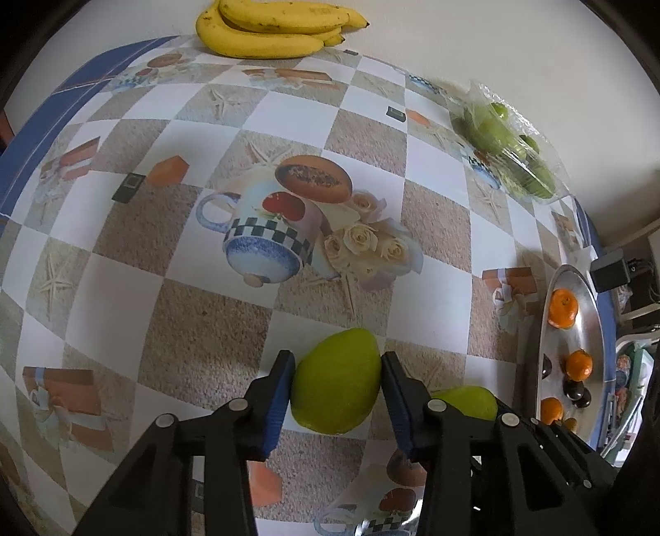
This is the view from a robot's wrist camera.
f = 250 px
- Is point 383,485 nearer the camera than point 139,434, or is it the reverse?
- Point 139,434
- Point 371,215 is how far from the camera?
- Approx. 16.2cm
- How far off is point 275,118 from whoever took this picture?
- Approx. 16.4cm
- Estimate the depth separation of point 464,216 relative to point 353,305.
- Approx. 4.3cm
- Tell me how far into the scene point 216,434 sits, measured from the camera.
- Approx. 6.2cm
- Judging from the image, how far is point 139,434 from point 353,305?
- Approx. 14.7cm
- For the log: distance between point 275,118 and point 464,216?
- Approx. 17.4cm
